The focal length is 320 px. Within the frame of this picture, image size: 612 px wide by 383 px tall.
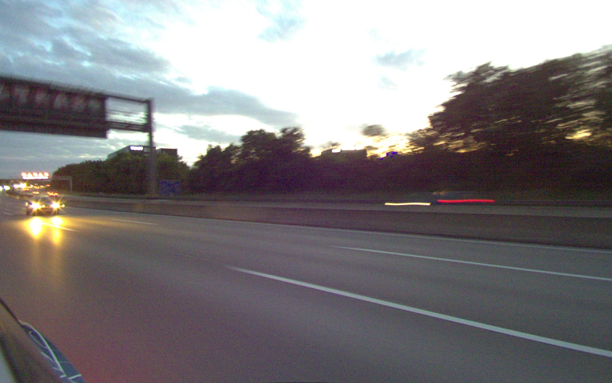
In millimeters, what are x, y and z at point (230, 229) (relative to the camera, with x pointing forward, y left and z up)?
(13736, 3044, -1663)

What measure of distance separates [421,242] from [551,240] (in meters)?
3.59

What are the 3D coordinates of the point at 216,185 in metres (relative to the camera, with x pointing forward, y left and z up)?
(67.29, 18.01, 1.09)

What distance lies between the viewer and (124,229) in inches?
573

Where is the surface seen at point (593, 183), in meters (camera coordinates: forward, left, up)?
(27.15, -24.95, 0.58)

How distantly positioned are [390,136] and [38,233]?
39892 mm

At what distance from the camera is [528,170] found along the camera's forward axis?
102 ft

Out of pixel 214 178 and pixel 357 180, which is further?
pixel 214 178

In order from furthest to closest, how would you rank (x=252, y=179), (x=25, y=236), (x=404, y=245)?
(x=252, y=179) → (x=25, y=236) → (x=404, y=245)

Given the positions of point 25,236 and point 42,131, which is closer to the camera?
point 25,236

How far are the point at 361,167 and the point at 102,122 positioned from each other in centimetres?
3145

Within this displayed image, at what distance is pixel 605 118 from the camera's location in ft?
88.3

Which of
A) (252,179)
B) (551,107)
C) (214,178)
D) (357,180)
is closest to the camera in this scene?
(551,107)

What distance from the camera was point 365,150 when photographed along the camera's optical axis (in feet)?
150

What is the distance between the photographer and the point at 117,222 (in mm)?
18854

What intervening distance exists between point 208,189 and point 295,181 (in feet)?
98.9

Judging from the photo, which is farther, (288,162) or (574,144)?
(288,162)

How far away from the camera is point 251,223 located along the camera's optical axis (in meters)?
16.9

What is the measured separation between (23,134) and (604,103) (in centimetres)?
4647

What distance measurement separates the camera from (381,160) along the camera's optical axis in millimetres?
43119

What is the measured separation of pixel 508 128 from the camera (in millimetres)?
32477

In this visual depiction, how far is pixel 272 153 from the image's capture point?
5256cm

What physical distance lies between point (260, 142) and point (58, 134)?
33.8 metres
